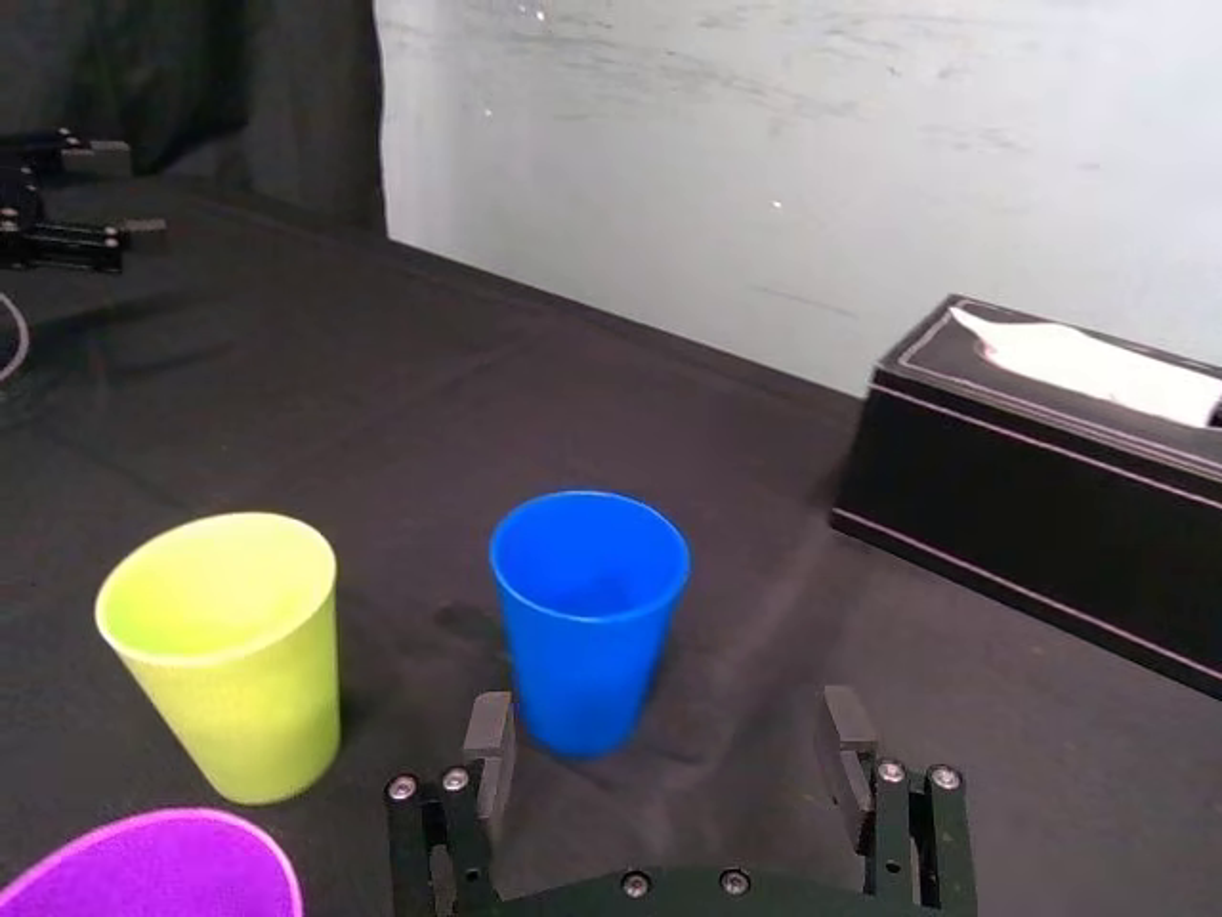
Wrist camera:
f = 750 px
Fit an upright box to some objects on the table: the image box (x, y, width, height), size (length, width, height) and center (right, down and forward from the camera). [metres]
1. yellow-green plastic cup: [95, 512, 245, 292]; [0.062, 0.061, 0.083]; [-0.118, 0.071, 0.244] m
2. blue plastic cup: [491, 491, 200, 266]; [0.065, 0.062, 0.084]; [-0.008, 0.063, 0.267] m

